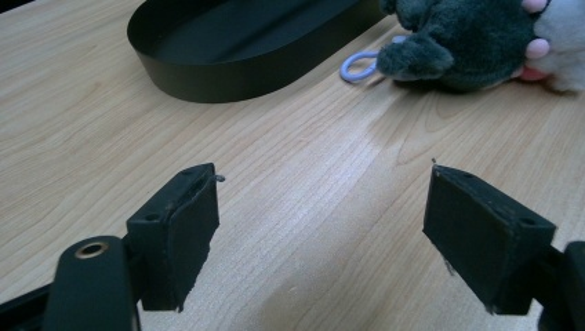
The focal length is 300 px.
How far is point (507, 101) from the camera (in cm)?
18.0
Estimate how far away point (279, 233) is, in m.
0.144
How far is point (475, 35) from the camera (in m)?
0.160
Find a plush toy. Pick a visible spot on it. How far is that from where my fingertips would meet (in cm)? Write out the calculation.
Where the fingertips would meet: pixel (318, 185), depth ≈ 11.4 cm
Plush toy: pixel (465, 50), depth ≈ 16.4 cm
Ahead = object depth − fingertip depth = 16.4 − 11.4 = 5.0 cm
Right of the fingertips ≈ 8.6 cm
Down from the fingertips ≈ -7.1 cm
Straight-line distance = √(ahead² + right² + down²) = √(5.0² + 8.6² + (-7.1)²) = 12.2 cm
